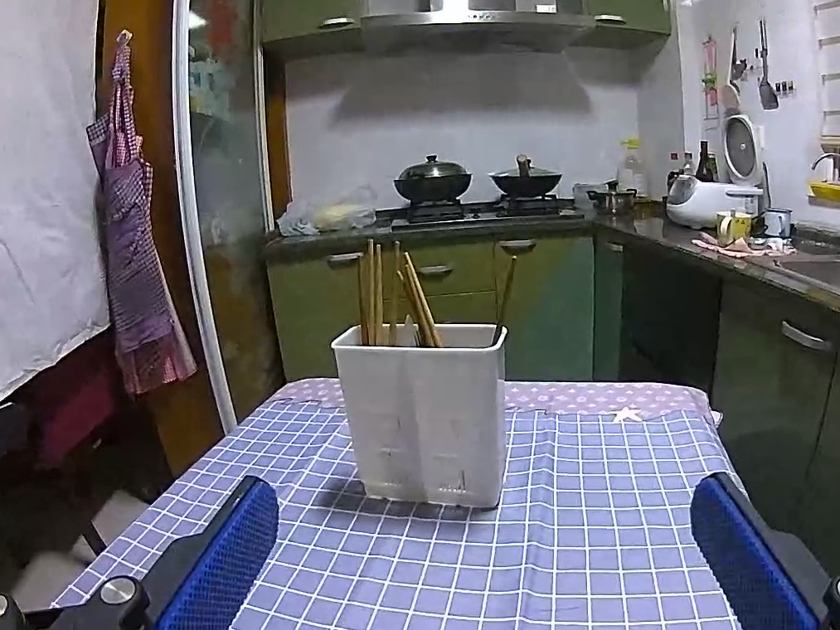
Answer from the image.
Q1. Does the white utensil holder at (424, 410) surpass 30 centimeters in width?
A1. no

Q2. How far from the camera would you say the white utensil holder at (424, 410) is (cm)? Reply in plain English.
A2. Maybe 42.5 centimeters.

